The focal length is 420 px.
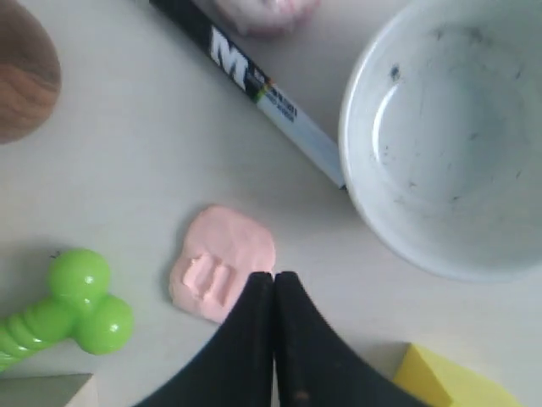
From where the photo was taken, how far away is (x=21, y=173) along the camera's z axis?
24.1 centimetres

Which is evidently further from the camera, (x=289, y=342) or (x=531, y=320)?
(x=531, y=320)

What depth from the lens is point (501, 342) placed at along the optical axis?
0.806 ft

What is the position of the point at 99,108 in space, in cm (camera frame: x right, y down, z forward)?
(-9.6, -4.4, 23.6)

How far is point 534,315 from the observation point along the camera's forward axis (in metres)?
0.245

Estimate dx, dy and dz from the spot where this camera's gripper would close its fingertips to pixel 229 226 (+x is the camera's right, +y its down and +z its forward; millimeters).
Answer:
(-24, -11, 117)

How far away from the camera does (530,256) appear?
0.636 feet

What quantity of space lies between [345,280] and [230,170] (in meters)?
0.092

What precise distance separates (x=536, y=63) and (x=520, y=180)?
5.9cm

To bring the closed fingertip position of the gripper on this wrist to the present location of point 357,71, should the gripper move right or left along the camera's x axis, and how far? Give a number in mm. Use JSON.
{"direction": "right", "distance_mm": 37}

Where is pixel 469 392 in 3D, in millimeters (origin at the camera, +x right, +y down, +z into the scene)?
(98, 101, 207)

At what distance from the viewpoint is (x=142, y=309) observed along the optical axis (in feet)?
0.809

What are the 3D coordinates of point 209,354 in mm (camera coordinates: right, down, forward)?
(-11, 30, 76)

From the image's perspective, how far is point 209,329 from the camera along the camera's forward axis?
0.247 meters

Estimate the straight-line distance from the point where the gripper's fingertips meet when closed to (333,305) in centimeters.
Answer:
13.5

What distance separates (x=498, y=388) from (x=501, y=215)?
0.334 feet

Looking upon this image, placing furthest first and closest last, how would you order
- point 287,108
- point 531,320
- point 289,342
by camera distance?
point 531,320 > point 287,108 > point 289,342

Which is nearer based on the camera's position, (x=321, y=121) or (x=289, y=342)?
(x=289, y=342)

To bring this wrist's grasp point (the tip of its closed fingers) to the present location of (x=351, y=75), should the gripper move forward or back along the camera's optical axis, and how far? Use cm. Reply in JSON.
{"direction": "forward", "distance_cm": 6.3}

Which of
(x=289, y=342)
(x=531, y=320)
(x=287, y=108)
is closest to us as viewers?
(x=289, y=342)

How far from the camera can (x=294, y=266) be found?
24.3 cm

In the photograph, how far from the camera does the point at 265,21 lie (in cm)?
21.3

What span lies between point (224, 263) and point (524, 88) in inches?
7.28

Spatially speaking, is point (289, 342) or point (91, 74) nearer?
point (289, 342)

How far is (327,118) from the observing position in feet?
0.774

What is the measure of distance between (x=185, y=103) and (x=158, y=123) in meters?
0.019

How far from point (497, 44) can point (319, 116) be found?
3.78 inches
